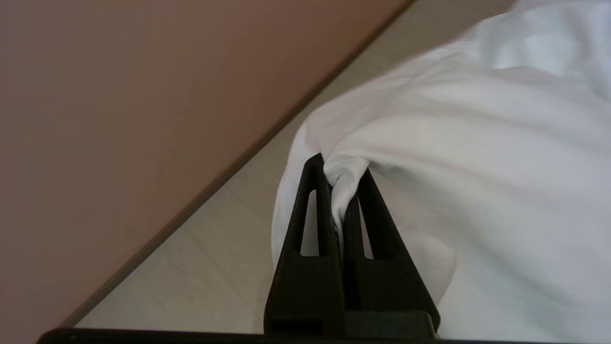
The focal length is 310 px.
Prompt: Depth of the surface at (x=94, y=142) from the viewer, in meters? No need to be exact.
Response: 0.70 m

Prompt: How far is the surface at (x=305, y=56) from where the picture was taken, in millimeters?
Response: 1036 mm

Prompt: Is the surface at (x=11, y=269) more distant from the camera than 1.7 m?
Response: no

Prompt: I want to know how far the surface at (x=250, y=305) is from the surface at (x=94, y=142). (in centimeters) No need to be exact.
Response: 58 cm

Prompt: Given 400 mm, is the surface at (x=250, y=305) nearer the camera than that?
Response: no

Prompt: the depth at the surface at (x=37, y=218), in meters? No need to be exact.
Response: 0.70 m

